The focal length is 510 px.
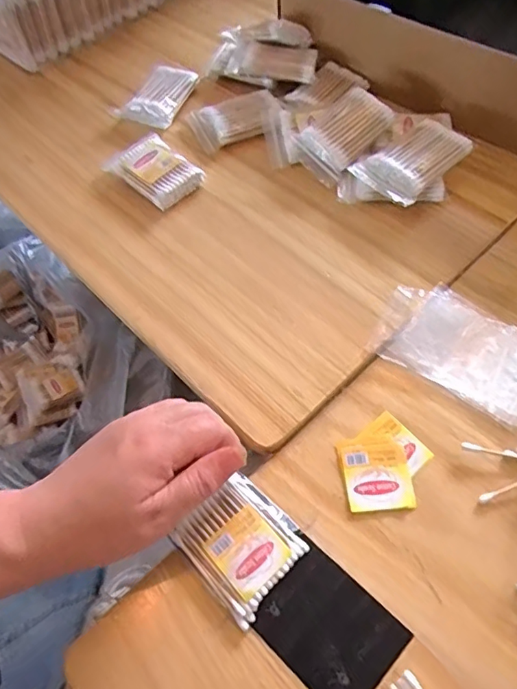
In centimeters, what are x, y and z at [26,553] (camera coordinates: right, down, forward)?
(-11.8, 10.6, 26.0)

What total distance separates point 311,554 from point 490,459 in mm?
134

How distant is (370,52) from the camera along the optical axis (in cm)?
51.5

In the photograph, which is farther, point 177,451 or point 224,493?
point 224,493

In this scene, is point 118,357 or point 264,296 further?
point 118,357

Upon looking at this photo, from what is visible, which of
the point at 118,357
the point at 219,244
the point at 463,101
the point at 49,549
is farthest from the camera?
the point at 118,357

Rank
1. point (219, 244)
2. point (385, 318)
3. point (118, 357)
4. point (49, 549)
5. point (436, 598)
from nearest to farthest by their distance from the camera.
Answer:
point (49, 549)
point (436, 598)
point (385, 318)
point (219, 244)
point (118, 357)

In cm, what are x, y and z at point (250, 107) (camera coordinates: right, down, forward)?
(-0.8, -23.9, 51.7)

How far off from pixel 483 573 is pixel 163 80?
552mm

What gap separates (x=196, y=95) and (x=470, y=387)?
1.404ft

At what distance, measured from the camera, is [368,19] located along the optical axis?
0.499m

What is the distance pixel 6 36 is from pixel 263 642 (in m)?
0.650

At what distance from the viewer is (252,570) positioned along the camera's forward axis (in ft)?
1.005

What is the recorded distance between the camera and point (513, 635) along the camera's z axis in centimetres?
28.9

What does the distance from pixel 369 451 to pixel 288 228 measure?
0.210 meters

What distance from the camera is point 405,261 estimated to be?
1.396 ft

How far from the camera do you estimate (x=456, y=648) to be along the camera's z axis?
0.290 m

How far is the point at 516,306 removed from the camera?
40.2 cm

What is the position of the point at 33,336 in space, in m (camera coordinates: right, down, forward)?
(-0.393, -0.014, 0.896)

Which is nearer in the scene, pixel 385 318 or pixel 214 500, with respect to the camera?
pixel 214 500

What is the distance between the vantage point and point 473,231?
442mm

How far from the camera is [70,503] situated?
10.45 inches

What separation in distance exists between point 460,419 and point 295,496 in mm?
126
